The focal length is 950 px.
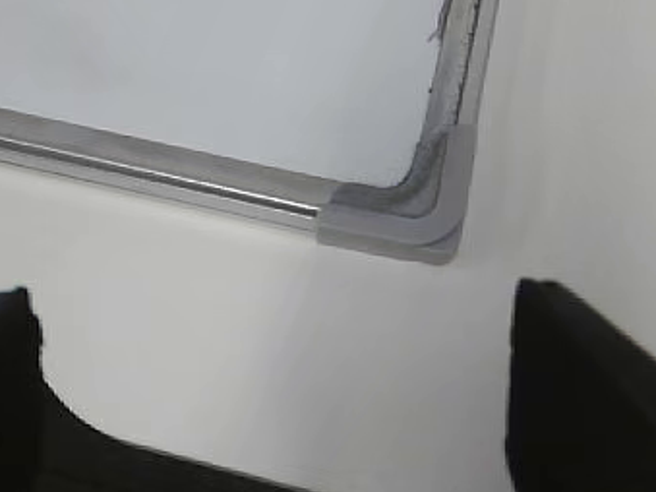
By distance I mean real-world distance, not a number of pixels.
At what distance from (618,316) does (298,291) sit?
104 mm

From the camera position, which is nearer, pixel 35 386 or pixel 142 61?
pixel 35 386

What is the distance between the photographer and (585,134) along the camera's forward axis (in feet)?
1.12

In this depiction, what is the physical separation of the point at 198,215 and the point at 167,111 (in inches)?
1.58

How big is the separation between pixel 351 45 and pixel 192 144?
0.07m

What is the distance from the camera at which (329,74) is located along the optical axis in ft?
1.12

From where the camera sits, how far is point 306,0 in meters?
0.35

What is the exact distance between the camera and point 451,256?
32.3 cm

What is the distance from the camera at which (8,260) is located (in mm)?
328

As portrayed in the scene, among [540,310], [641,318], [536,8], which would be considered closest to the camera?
[540,310]

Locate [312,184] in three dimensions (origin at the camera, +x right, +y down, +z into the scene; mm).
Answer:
(-5, -21, 324)

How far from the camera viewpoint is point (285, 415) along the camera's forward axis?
0.31 m

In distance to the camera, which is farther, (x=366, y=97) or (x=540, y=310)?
(x=366, y=97)

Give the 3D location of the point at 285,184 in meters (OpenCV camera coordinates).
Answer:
(-0.014, -0.021, 0.323)

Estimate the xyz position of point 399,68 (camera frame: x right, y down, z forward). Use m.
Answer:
(0.026, -0.064, 0.343)

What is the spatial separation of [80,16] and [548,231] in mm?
189

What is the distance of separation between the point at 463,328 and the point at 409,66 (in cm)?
9.6

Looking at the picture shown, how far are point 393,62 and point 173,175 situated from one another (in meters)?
0.09

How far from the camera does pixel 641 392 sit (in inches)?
3.71

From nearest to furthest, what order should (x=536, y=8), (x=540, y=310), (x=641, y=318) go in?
(x=540, y=310)
(x=641, y=318)
(x=536, y=8)

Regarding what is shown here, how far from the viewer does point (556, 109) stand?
0.34 meters

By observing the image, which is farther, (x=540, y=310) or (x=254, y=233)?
(x=254, y=233)

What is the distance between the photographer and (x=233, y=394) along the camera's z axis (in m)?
0.31
